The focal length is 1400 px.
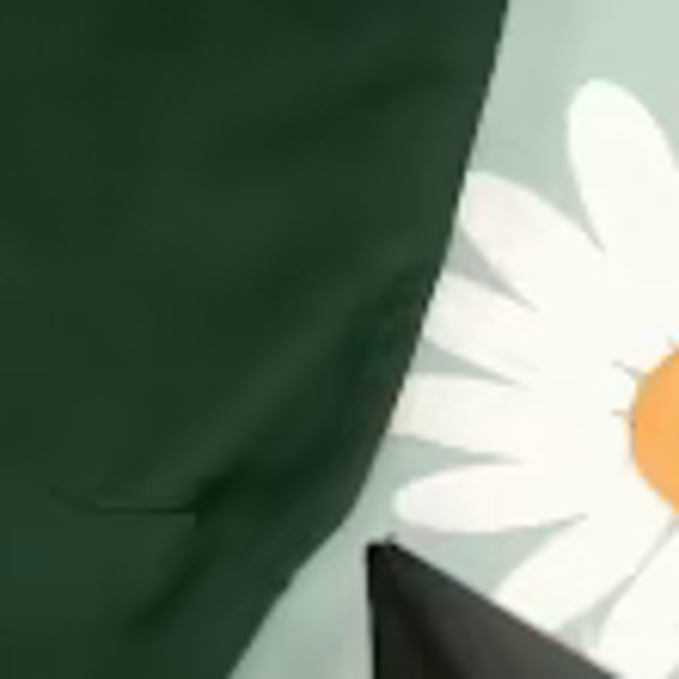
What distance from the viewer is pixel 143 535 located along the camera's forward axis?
27.6 centimetres

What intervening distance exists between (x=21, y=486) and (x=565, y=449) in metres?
0.107

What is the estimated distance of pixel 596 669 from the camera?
0.156m

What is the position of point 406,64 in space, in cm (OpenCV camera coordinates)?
(1.1, -4.4, 22.5)

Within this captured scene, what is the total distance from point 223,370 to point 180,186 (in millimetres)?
36

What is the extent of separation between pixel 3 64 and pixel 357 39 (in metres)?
0.063

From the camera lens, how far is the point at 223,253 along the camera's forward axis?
0.246m

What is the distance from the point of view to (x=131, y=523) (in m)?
0.276

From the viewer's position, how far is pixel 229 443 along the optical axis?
0.262m

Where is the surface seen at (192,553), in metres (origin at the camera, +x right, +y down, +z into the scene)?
(-0.029, 0.042, 0.275)

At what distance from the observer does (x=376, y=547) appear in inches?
7.78

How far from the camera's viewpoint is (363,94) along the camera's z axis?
228mm

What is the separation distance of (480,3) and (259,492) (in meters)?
0.099

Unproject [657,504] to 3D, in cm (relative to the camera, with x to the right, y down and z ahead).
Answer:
(5.2, 2.7, 24.1)

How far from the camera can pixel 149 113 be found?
0.237 meters

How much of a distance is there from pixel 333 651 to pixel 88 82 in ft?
0.398

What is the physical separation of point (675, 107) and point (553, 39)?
0.021 metres

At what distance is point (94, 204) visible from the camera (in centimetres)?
24.7
